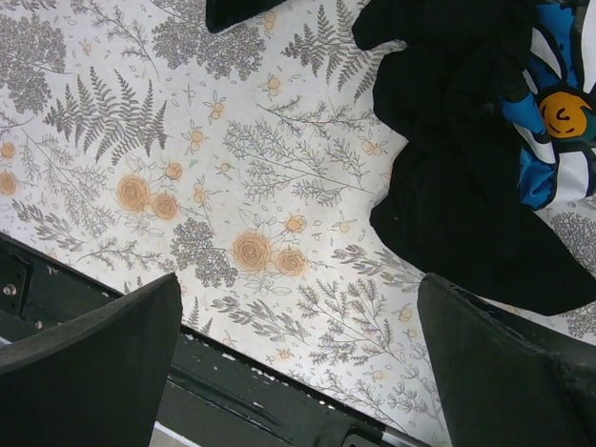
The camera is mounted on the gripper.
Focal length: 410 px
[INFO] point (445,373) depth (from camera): 11.9 cm.
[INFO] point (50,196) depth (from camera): 47.5 cm.
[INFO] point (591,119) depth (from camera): 26.8 cm.
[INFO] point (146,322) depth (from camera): 11.5 cm.
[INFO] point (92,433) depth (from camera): 8.6 cm.
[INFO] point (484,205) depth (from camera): 31.1 cm.
